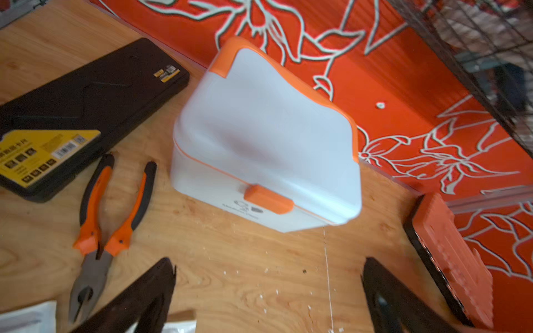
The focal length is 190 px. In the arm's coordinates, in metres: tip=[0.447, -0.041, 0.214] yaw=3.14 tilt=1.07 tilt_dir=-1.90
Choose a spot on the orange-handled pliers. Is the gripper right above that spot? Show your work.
Orange-handled pliers: pixel (89, 283)
Where the gripper would land: (195, 271)
Offset right in the image ≈ -0.100 m
Offset up in the image ≈ -0.010 m
Image right, in the arm's axes = (cos(yaw), sin(yaw)) = (cos(3.14), sin(3.14)) = (-1.000, 0.002)
Image up, in the arm's axes = (-sin(yaw), cos(yaw)) = (-0.002, -1.000)
Move = offset right · image right + offset up · image up = -0.100 · (-1.000, 0.002) + (-0.010) · (-0.002, -1.000) = (0.100, 0.010) m
Target = tip + move = (0.447, -0.041) + (0.100, 0.010) = (0.547, -0.031) m
Length of the move = √(0.100² + 0.010²) = 0.100 m
Lined up (within 0.02 m)? 0.100 ≥ 0.02, so no
